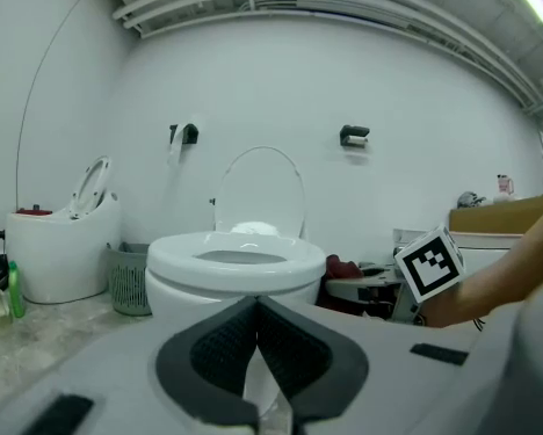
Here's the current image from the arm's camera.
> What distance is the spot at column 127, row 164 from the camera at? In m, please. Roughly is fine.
1.07
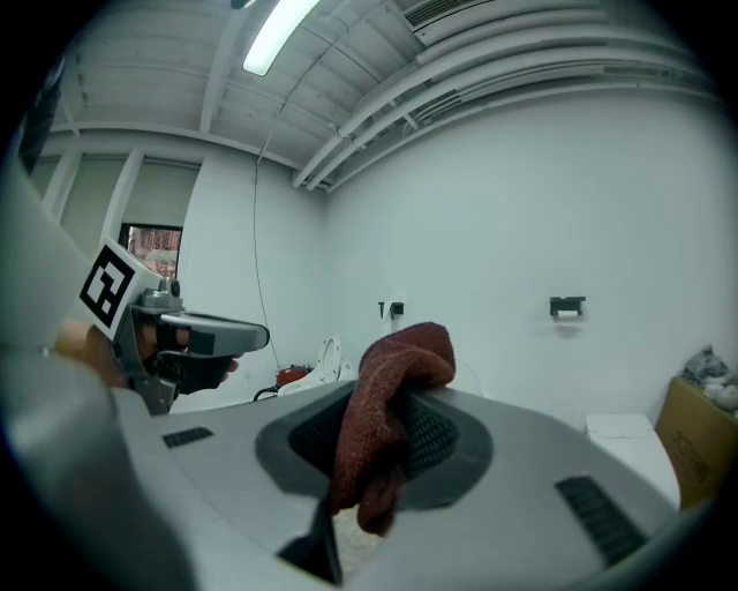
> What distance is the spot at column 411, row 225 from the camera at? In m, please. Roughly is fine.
1.29
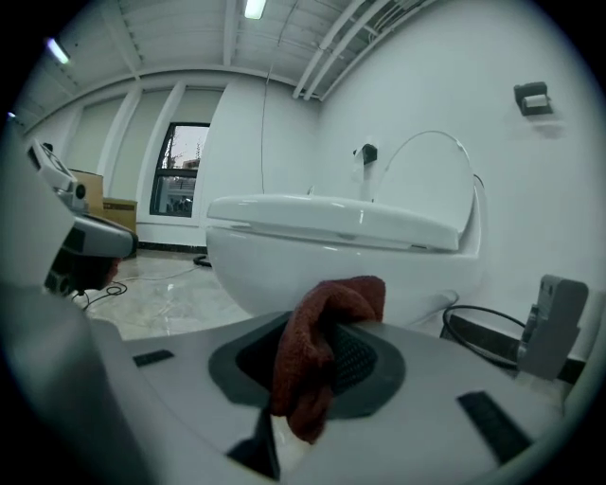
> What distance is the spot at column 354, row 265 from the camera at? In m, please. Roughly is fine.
0.11
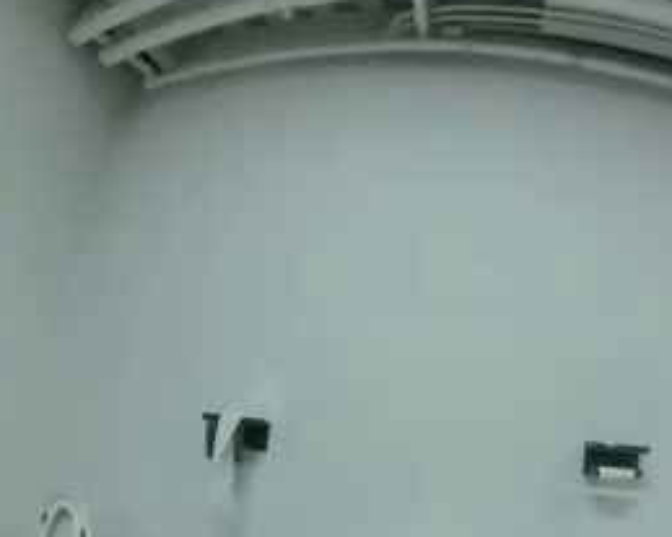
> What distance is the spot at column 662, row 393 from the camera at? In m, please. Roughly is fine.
0.82
